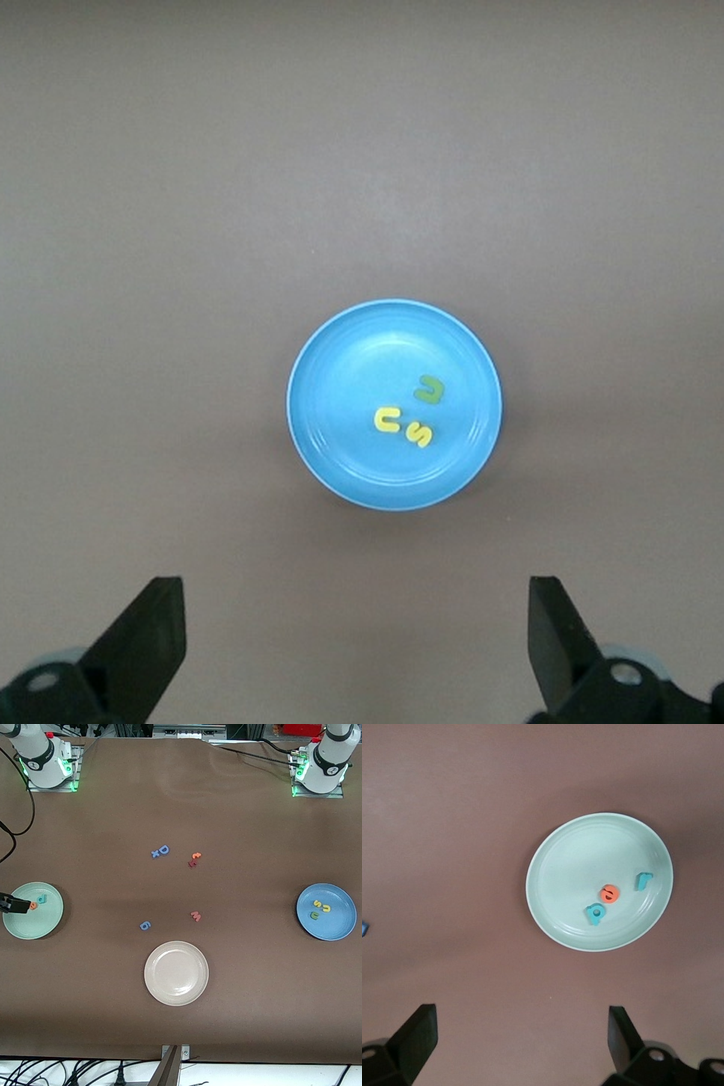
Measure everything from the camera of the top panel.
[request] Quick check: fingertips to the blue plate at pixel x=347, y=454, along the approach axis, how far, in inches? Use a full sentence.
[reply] Projected onto the approach axis, the distance from the fingertips to the blue plate at pixel x=347, y=454 comes to 15.5 in.
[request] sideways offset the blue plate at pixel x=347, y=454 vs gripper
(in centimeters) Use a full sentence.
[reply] The side offset from the fingertips to the blue plate at pixel x=347, y=454 works out to 3.6 cm left.
